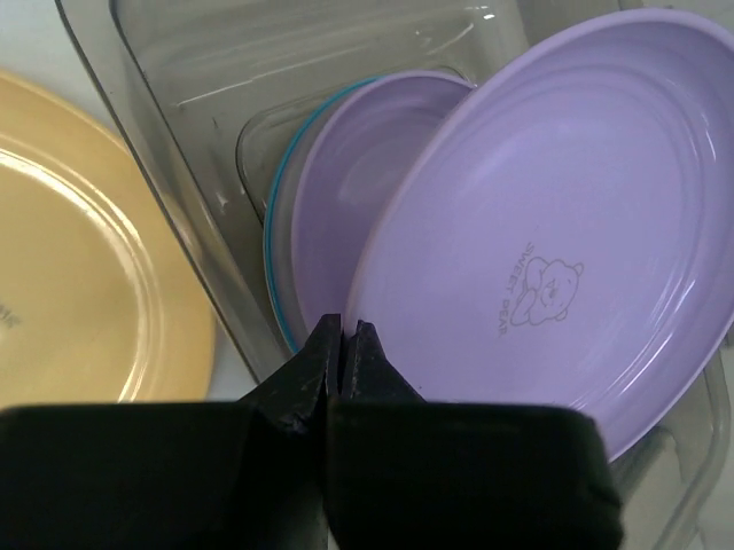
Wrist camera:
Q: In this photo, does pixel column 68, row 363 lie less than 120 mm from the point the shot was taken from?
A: No.
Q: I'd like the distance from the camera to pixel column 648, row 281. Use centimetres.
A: 20.0 cm.
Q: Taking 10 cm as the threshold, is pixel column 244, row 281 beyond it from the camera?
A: Yes.
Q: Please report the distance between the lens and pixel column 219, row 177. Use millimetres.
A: 215 mm.
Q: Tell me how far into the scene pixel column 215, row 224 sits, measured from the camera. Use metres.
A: 0.214 m.
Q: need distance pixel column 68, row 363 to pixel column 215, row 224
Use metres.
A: 0.085 m.
